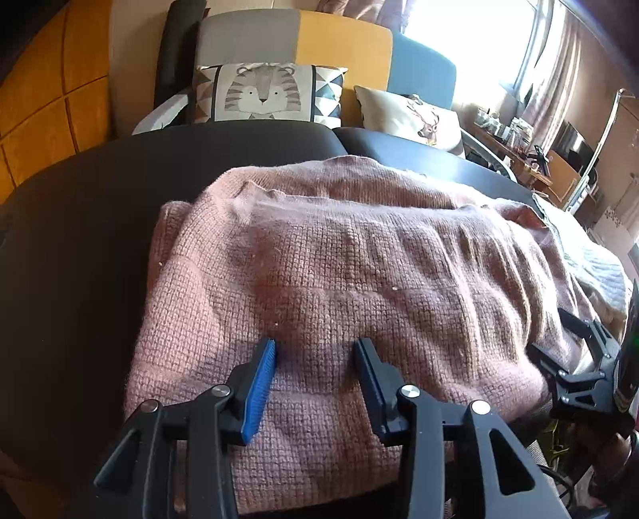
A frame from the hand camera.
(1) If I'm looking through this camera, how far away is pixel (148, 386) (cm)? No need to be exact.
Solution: Roughly 8 centimeters from the viewpoint.
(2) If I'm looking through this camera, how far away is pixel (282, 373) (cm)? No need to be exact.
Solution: That's 11 centimeters.
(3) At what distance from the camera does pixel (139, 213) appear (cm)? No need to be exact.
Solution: 20 centimeters or so.
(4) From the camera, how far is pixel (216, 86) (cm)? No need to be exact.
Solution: The camera is 56 centimeters from pixel (216, 86).
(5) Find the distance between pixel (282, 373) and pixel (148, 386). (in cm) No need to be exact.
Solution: Best guess: 7 centimeters.
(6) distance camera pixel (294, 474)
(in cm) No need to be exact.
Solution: The depth is 8 centimeters.
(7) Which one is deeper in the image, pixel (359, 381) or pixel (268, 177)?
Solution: It's pixel (268, 177).
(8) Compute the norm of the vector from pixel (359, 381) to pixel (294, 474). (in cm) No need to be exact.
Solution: Just about 5 centimeters.
